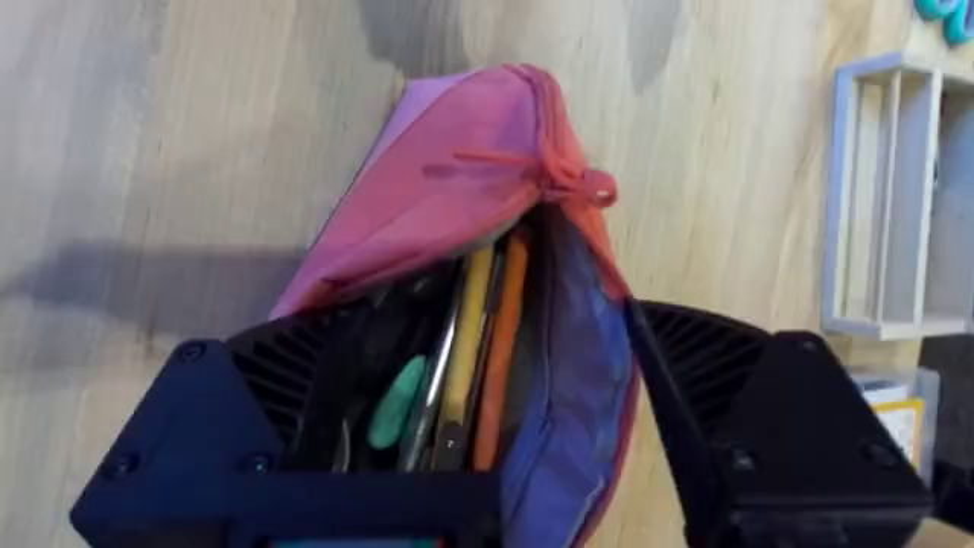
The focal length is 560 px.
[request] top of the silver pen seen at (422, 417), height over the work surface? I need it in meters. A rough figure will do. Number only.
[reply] 0.04
